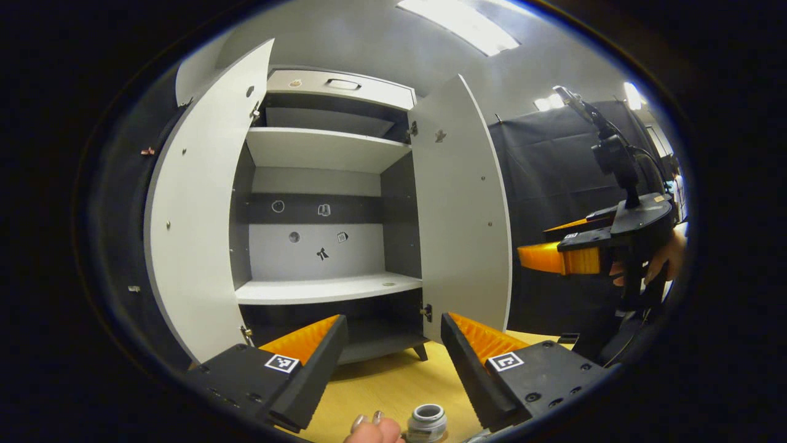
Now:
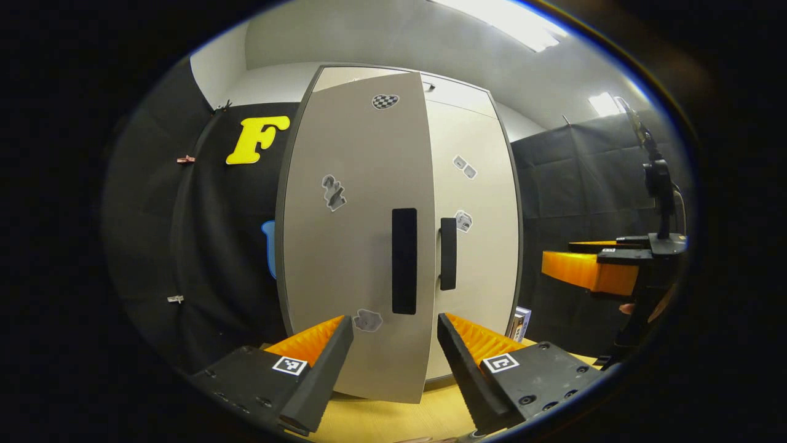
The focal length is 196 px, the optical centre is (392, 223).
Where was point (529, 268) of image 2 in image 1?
hidden
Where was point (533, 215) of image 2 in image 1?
hidden
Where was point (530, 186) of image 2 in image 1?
hidden
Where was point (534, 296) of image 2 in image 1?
hidden
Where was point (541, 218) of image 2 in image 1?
hidden
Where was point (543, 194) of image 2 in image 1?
hidden
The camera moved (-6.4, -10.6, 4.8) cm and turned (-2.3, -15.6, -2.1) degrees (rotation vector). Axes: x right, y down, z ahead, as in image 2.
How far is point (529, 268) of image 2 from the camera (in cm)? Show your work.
Match in image 1: hidden, so can't triangulate
Estimated depth ~ 94.1 cm
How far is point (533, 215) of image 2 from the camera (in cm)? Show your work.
Match in image 1: hidden, so can't triangulate
Estimated depth ~ 94.6 cm
